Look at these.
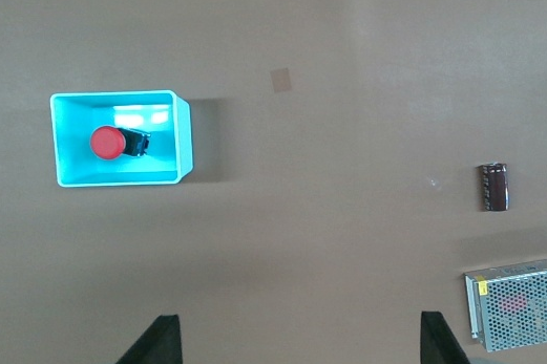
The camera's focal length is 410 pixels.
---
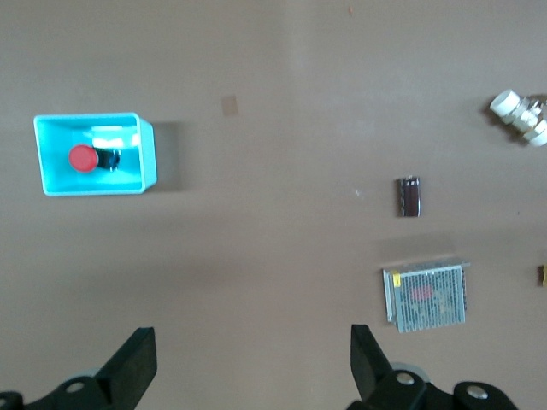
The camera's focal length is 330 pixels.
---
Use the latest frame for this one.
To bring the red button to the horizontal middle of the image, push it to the right.
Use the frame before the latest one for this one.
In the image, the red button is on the left.
